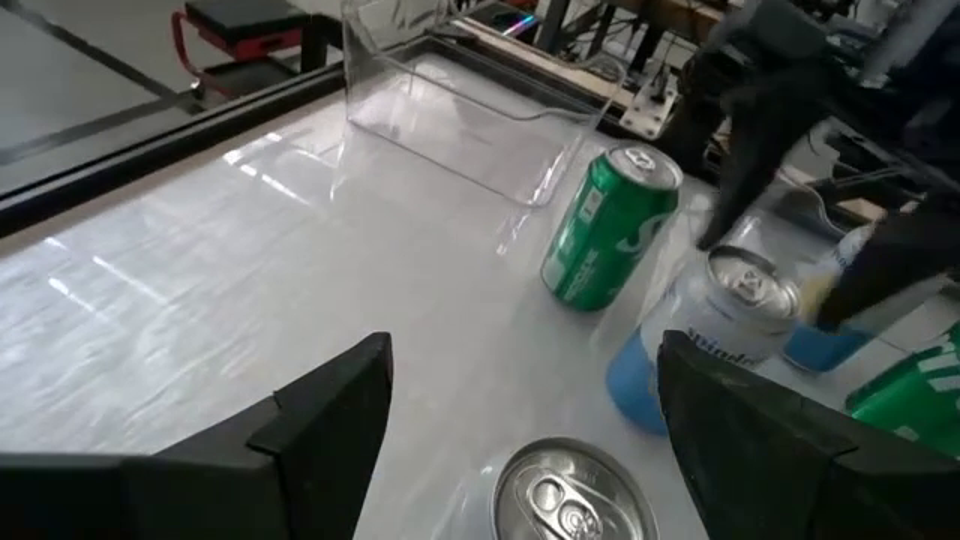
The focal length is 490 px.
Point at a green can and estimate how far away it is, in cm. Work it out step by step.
Pixel: (609, 227)
Edges: (556, 297), (656, 151)
Size in pixels = √((656 - 556)² + (297 - 151)²) = 177 px
Actual size ≈ 13.0 cm
Depth = focal length · actual size / size in pixels = 490 · 13.0 / 177 = 36.0 cm
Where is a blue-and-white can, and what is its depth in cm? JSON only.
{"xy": [717, 333], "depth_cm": 25.3}
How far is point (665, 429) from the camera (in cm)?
32.0
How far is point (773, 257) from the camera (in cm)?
52.3
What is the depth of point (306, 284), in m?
0.34
